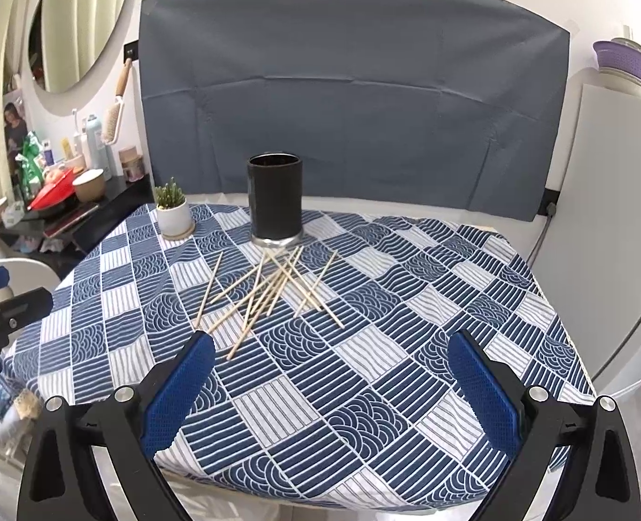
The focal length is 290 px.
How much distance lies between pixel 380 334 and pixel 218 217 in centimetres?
47.6

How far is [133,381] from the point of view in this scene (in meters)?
0.30

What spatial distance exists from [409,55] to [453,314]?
0.57 meters

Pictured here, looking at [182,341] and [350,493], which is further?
[182,341]

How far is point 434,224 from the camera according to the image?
0.67m

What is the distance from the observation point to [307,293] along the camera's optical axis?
46.0 cm

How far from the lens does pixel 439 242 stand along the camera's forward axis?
0.60 meters

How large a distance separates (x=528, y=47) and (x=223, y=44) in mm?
782

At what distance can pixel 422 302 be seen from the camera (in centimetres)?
45.4

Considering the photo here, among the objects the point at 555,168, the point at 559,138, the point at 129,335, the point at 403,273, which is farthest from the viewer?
the point at 555,168

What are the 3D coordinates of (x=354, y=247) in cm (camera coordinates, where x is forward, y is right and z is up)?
(57.9, 6.9, 2.6)

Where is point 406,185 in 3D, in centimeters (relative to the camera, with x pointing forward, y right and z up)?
(71.7, 22.4, 19.7)

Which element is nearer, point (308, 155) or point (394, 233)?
point (394, 233)

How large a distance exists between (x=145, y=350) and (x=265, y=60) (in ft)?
2.12

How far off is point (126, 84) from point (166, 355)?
725 millimetres

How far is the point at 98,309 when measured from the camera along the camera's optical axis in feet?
1.29

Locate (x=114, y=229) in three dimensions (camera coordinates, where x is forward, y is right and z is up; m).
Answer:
(0.626, -0.548, 0.079)

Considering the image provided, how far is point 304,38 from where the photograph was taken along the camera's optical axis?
1.710 ft

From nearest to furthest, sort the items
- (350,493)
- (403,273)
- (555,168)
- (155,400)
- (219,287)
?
(155,400) < (350,493) < (219,287) < (403,273) < (555,168)

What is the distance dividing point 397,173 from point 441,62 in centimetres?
31.4

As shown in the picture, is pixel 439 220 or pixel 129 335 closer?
pixel 129 335

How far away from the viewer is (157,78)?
0.58m

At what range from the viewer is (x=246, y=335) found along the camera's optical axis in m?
0.39
